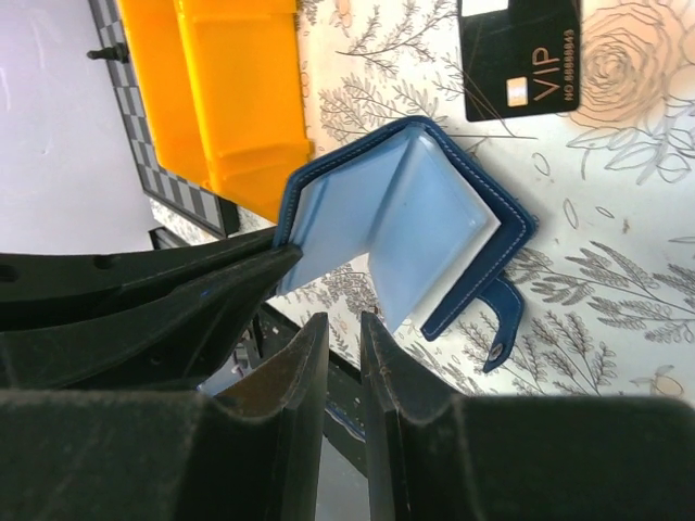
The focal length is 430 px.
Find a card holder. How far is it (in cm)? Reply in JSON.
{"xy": [402, 198], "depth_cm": 21.3}
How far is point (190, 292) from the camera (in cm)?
17.3
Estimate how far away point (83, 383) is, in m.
0.149
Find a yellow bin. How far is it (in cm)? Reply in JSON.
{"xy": [215, 62], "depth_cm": 24.6}
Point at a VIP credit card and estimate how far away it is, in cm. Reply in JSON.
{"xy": [522, 48], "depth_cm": 17.2}
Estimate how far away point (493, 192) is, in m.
0.182
